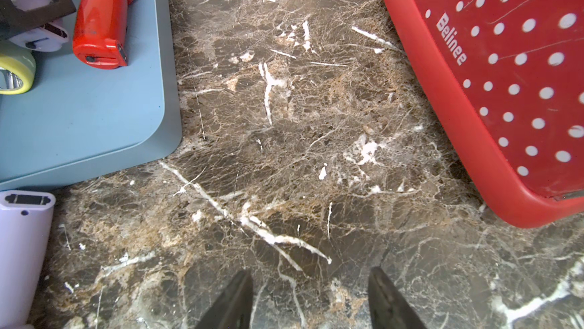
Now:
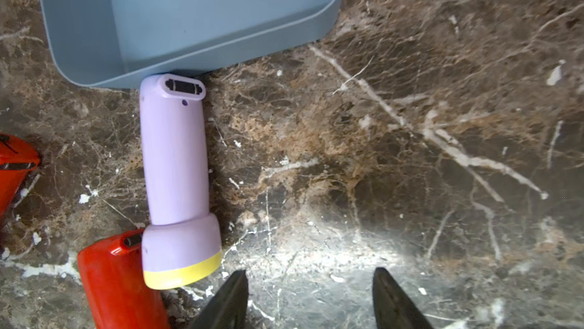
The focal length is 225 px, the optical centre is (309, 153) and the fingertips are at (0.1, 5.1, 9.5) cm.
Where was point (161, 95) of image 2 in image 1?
out of view
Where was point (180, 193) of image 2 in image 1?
out of view
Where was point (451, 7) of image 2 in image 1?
[257, 134]
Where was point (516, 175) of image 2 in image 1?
[308, 247]
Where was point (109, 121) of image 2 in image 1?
out of view
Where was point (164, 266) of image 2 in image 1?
out of view
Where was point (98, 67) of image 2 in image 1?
out of view
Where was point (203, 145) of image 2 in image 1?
[40, 250]
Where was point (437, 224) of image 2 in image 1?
[253, 300]
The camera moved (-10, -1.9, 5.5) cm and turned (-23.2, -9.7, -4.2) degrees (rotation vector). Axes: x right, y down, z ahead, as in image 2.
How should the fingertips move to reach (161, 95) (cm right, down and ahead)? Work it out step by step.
Match in image 1: out of view, so can't triangulate
Estimated depth ~ 13.8 cm
Right of the camera ~ -9.1 cm
Down from the camera ~ -3.3 cm
Offset = (right, down, depth) - fingertips = (-9.1, -3.3, 13.8) - (0.1, 5.1, 9.5) = (-9.2, -8.4, 4.3) cm
Between the fingers? no
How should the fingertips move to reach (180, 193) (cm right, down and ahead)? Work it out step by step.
Match in image 1: out of view, so can't triangulate
Estimated depth ~ 14.2 cm
Right of the camera = (x - centre x) * depth / focal length = (180 - 309) * 14.2 / 225 = -8.1 cm
Down from the camera = (y - centre y) * depth / focal length = (193 - 153) * 14.2 / 225 = 2.5 cm
Offset = (right, down, depth) - fingertips = (-8.1, 2.5, 14.2) - (0.1, 5.1, 9.5) = (-8.2, -2.6, 4.7) cm
Between the fingers? no
